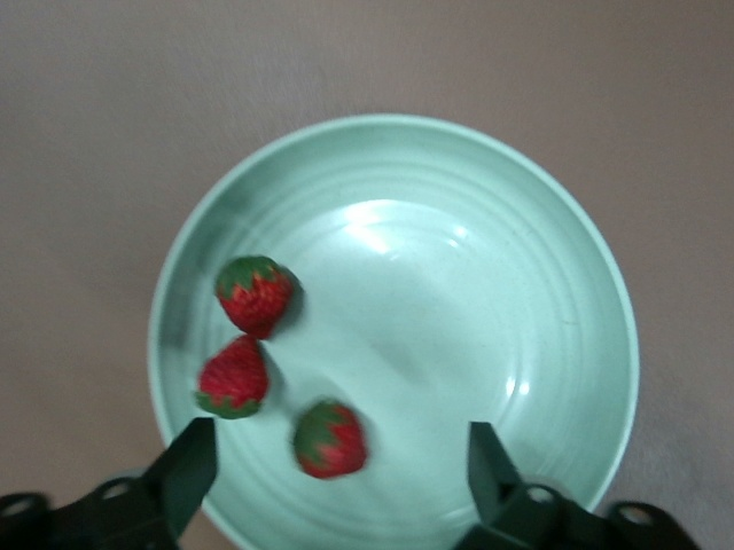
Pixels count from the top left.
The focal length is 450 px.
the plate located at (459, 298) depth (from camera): 20 centimetres.
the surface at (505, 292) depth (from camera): 19 centimetres.
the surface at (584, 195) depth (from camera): 19 centimetres.
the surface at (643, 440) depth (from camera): 19 centimetres.
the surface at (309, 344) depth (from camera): 21 centimetres.
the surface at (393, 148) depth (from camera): 19 centimetres.
